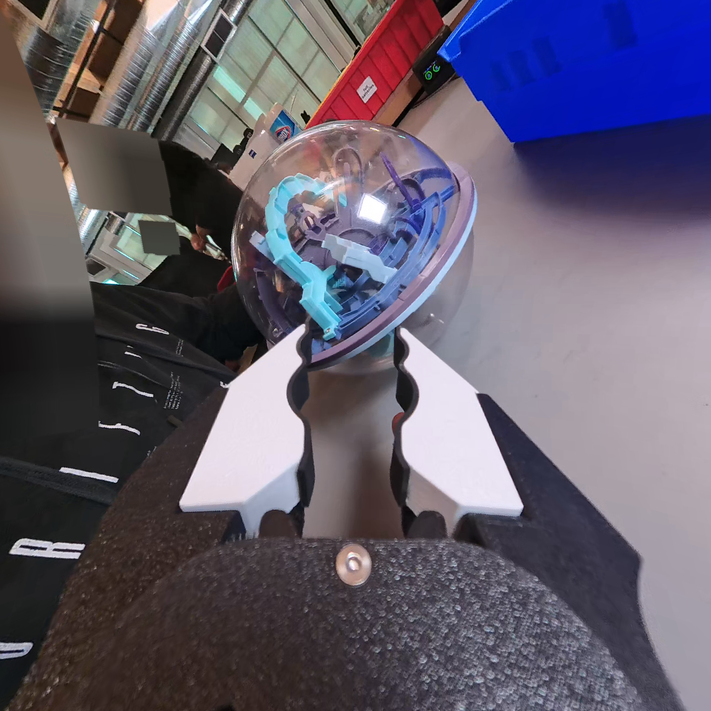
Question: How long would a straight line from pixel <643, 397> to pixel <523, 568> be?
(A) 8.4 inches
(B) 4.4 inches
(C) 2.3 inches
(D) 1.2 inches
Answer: (B) 4.4 inches

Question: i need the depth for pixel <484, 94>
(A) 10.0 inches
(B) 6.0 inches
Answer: (A) 10.0 inches

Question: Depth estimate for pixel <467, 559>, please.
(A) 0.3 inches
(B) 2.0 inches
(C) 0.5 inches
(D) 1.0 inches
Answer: (B) 2.0 inches

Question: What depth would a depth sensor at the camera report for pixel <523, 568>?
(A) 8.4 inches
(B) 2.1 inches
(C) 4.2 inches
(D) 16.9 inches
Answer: (B) 2.1 inches

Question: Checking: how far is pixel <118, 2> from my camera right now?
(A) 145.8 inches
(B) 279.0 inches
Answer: (A) 145.8 inches

